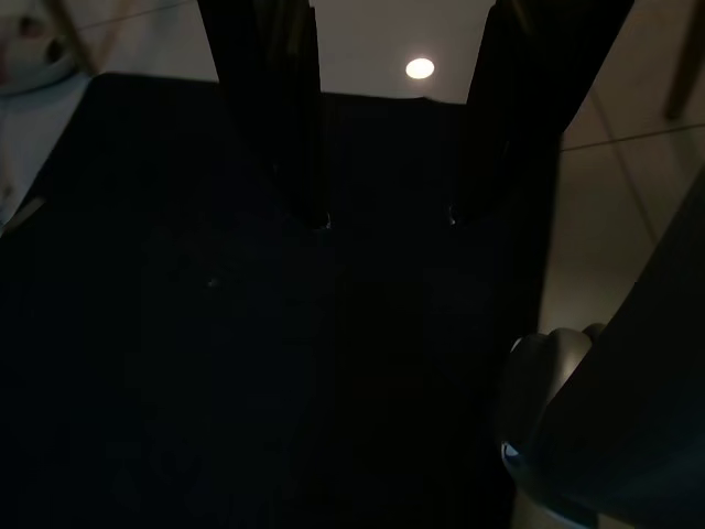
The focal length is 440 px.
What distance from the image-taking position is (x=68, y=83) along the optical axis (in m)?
0.924

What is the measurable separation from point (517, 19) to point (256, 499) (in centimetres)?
60.1

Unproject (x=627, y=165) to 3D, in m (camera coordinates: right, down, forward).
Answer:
(0.443, -0.169, 0.682)

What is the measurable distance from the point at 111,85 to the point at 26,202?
0.293 m

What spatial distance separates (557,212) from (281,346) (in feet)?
1.512

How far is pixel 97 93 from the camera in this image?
89.2cm

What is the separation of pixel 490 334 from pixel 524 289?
0.089 meters

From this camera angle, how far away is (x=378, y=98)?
796 mm

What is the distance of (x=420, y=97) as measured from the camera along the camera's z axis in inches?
31.02

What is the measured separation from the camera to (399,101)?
784 millimetres

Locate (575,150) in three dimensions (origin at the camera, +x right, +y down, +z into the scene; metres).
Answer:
(0.369, -0.198, 0.699)

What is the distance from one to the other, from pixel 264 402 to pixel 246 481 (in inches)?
3.97

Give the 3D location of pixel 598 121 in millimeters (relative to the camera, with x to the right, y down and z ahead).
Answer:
(420, -252, 721)

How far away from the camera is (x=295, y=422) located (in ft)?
1.928

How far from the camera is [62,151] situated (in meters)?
0.844

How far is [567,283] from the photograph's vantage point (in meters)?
0.610

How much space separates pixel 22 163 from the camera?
84.6 cm
